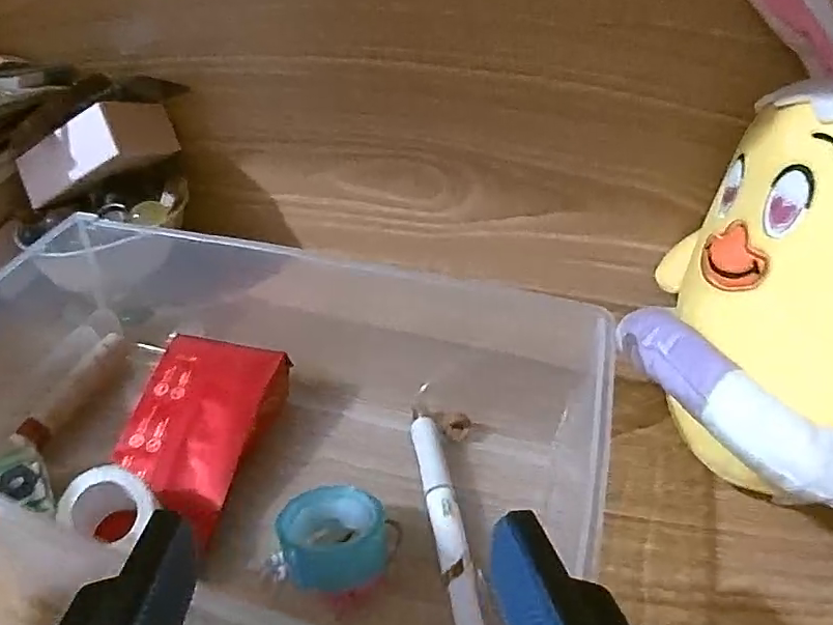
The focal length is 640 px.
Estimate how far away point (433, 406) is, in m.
0.290
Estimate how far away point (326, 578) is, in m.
0.209
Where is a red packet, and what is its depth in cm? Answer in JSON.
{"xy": [201, 432], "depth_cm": 25.7}
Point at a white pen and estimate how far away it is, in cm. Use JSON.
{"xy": [444, 500], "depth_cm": 24.0}
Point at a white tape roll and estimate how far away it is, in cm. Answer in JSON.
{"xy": [103, 505], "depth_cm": 22.3}
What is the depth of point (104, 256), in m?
0.304
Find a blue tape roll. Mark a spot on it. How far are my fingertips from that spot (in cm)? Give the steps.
Where the fingertips would meet: pixel (344, 544), depth ~ 12.9 cm
Blue tape roll: pixel (331, 526), depth ~ 22.7 cm
Ahead = object depth - fingertip depth = 22.7 - 12.9 = 9.8 cm
Right of the fingertips ~ -0.4 cm
Down from the fingertips ~ 2.0 cm
Total distance = sqrt(ahead**2 + right**2 + down**2) = sqrt(9.8**2 + (-0.4)**2 + 2.0**2) = 10.0 cm
